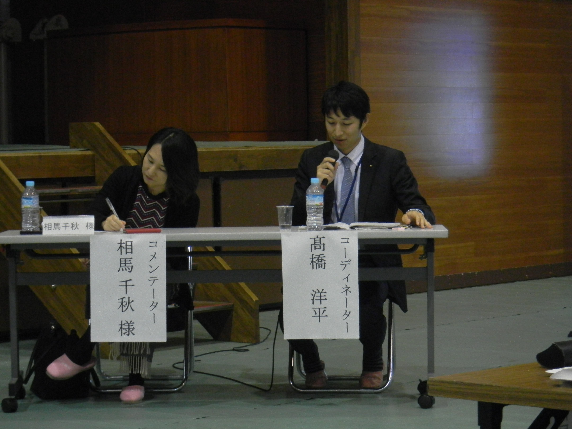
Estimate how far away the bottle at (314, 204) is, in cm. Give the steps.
Endpoints: (314, 177), (314, 230)
Real size ≈ 21.1 cm
Size in the image = 230 − 177 = 53 px
Focal length ≈ 2030 px
Depth = focal length × real size ÷ size in the image = 2030 × 21.1 ÷ 53 = 808.2 cm
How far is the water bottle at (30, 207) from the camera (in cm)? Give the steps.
Endpoints: (31, 180), (30, 233)
Real size ≈ 21.1 cm
Size in the image = √((31 − 30)² + (233 − 180)²) = 53 px
Depth = focal length × real size ÷ size in the image = 2030 × 21.1 ÷ 53 = 808.2 cm
